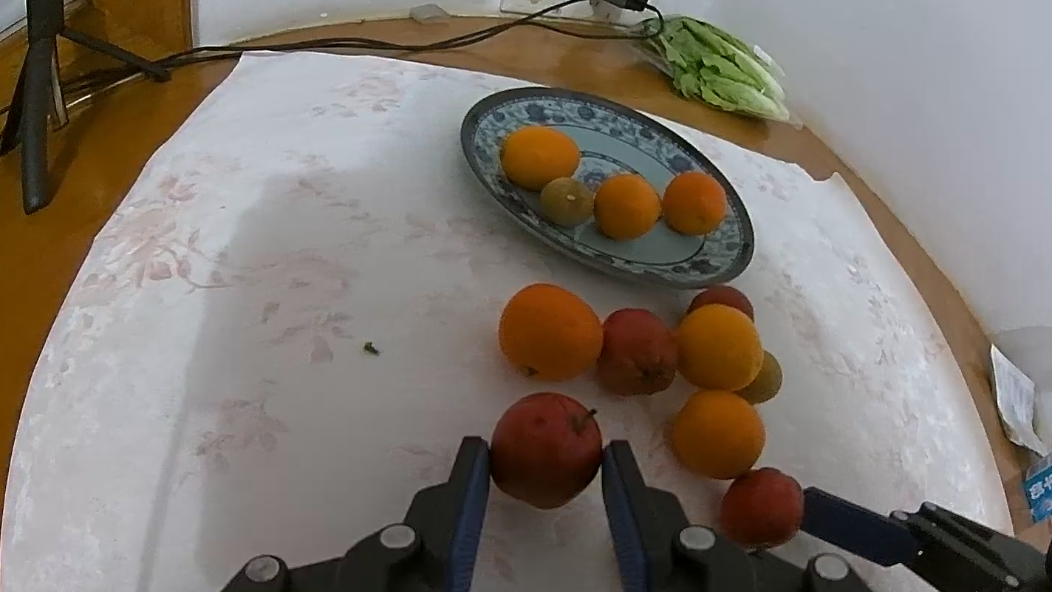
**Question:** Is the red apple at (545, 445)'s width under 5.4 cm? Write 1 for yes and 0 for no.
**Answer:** 1

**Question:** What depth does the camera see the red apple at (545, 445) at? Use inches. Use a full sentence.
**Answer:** Along the camera's viewing axis, the red apple at (545, 445) is 4.4 in out.

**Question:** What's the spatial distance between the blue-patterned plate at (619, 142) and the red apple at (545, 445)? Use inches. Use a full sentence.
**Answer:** Going straight from the blue-patterned plate at (619, 142) to the red apple at (545, 445) covers 9.4 in.

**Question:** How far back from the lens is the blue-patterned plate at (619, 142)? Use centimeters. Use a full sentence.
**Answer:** From the viewpoint of this photo, the blue-patterned plate at (619, 142) is 28.2 cm away.

